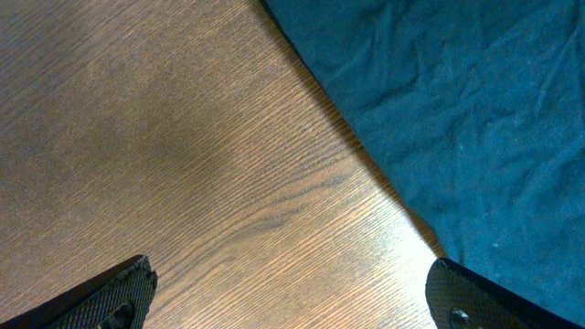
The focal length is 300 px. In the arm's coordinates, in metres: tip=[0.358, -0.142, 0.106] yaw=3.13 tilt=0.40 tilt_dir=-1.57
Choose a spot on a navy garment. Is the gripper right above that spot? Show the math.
Navy garment: pixel (450, 77)
Going straight down, the gripper lands at: (291, 207)
Offset right in the image ~ 0.099 m
Offset up in the image ~ 0.087 m
Image right, in the arm's axes = (cos(yaw), sin(yaw)) = (cos(3.13), sin(3.13)) = (-1.000, 0.012)
Image up, in the arm's axes = (-sin(yaw), cos(yaw)) = (-0.012, -1.000)
Move = offset right * image right + offset up * image up = 0.099 * (-1.000, 0.012) + 0.087 * (-0.012, -1.000) = (-0.100, -0.086) m
New position = tip + move = (0.358, -0.142) + (-0.100, -0.086) = (0.258, -0.228) m
Distance to move = sqrt((-0.100)**2 + (-0.086)**2) = 0.132 m
Lined up (within 0.02 m)? 0.132 >= 0.02, so no
